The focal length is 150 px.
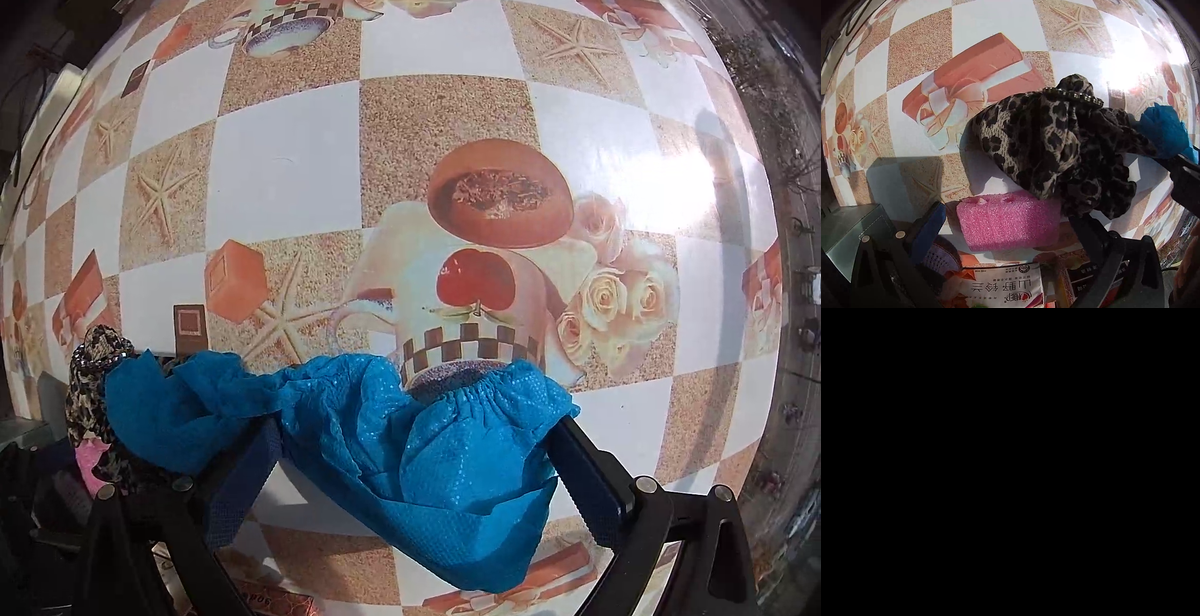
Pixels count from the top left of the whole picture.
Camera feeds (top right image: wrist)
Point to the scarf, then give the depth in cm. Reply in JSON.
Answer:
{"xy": [1053, 151], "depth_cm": 5.7}

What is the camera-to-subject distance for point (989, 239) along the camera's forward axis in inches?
3.64

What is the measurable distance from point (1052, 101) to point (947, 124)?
6.8 cm

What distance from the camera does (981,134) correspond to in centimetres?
7.5

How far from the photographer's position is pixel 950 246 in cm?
11.8

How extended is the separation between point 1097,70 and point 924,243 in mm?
168

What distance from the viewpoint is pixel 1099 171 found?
0.071 m

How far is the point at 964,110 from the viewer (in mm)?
88

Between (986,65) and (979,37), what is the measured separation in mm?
25

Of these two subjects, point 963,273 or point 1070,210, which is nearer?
point 1070,210

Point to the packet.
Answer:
(1003, 289)

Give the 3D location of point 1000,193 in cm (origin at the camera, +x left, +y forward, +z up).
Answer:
(0.5, 10.5, -2.4)

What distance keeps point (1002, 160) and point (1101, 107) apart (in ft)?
0.196

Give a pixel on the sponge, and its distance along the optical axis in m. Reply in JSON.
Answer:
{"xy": [1008, 223], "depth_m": 0.090}

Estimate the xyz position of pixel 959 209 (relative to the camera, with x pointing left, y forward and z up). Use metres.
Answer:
(0.032, 0.090, -0.032)

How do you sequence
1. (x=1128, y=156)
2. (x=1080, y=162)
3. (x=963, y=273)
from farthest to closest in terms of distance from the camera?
(x=963, y=273)
(x=1128, y=156)
(x=1080, y=162)

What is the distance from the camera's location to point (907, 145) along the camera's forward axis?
0.312 feet

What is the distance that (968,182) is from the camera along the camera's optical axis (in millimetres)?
103

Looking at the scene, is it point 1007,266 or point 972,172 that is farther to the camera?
point 1007,266

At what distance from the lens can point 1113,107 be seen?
0.084 meters
